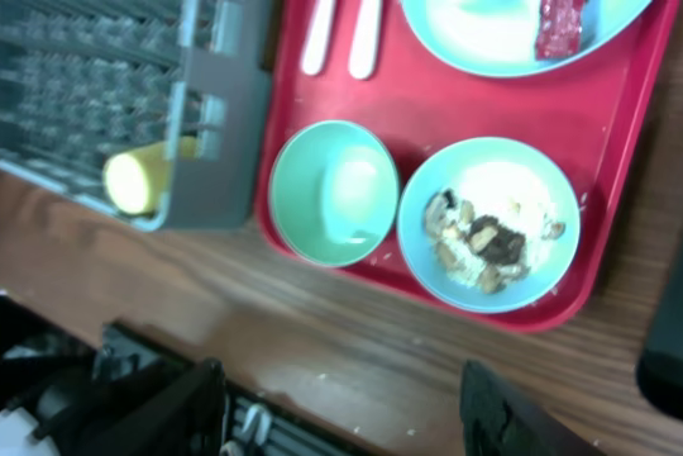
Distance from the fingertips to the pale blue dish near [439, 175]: 242 millimetres.
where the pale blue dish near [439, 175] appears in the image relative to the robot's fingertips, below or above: Above.
